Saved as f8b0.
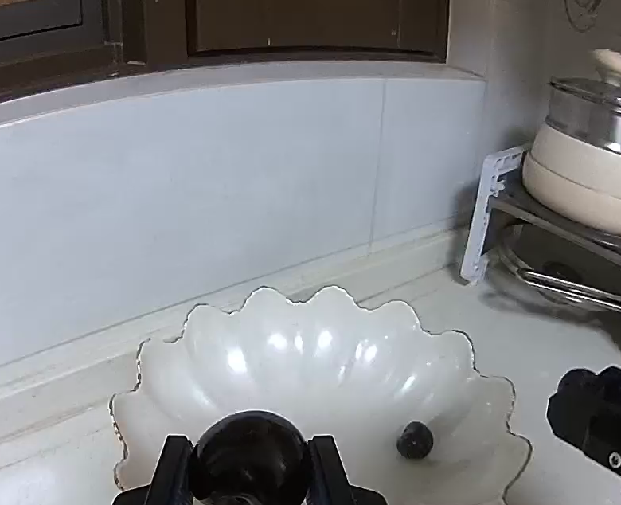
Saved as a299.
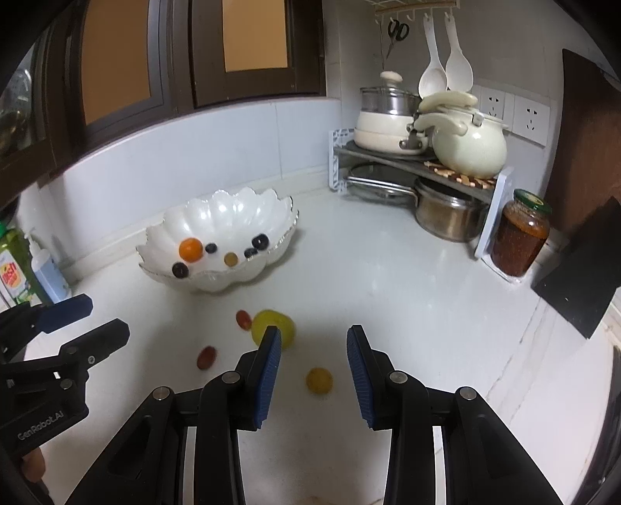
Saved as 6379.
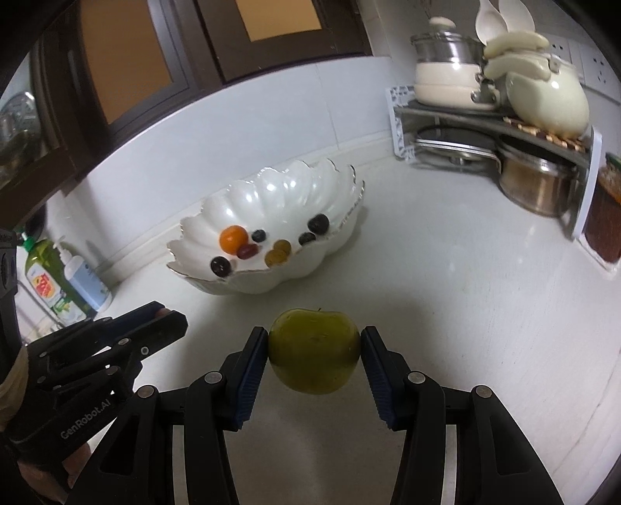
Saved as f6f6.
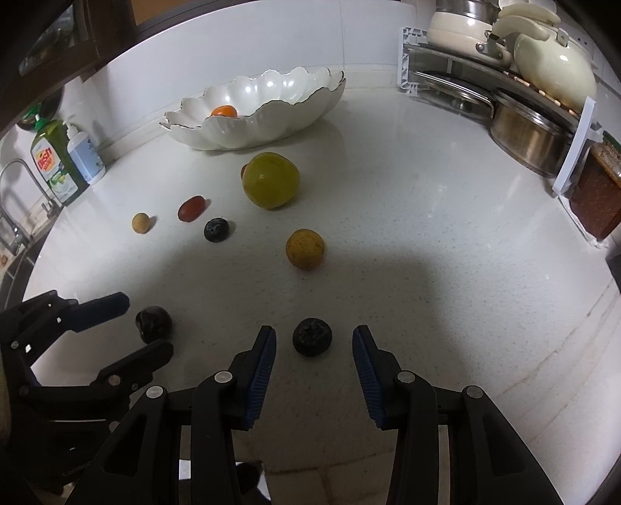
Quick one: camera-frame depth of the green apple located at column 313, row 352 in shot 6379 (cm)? It's roughly 10.2 cm from the lens.
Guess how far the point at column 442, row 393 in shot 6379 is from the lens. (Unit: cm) It's about 6.5 cm away.
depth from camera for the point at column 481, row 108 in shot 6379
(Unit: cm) Maybe 25.0 cm.
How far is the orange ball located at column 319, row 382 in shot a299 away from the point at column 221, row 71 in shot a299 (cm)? Somewhere around 62.8 cm.
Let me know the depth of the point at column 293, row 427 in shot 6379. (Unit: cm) 16.1 cm.
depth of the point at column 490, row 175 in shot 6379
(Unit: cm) The depth is 35.6 cm.
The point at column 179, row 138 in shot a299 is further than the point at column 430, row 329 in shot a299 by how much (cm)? Depth difference is 13.9 cm.
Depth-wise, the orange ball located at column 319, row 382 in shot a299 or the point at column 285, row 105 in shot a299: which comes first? Closer: the orange ball located at column 319, row 382 in shot a299
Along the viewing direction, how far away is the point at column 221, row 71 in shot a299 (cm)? Estimated at 41.7 cm.
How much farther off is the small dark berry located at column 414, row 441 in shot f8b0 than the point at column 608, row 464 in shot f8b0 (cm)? Something like 21.7 cm.
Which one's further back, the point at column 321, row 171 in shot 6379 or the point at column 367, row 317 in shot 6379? The point at column 321, row 171 in shot 6379 lies farther out.
